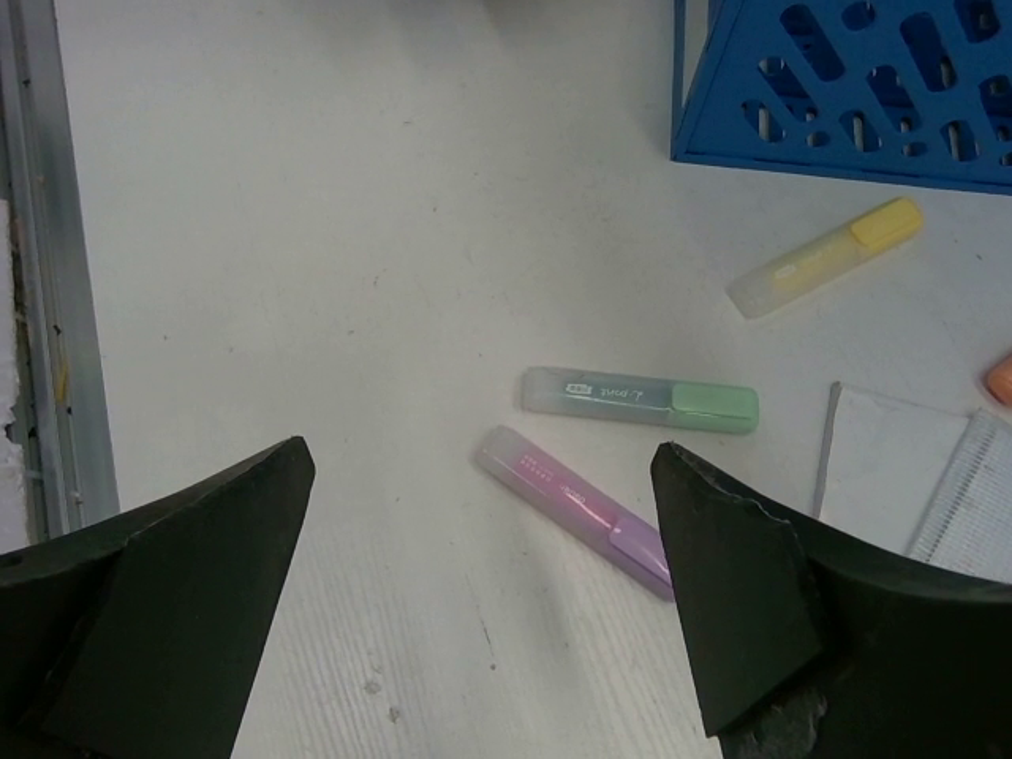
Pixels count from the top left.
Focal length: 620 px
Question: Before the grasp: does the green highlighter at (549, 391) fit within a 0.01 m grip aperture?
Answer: No

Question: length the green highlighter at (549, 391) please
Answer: 0.116 m

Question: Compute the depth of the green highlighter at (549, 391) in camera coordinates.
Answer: 0.314 m

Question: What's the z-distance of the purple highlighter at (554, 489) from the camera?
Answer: 0.295 m

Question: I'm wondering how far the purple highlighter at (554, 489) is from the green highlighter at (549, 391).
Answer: 0.050 m

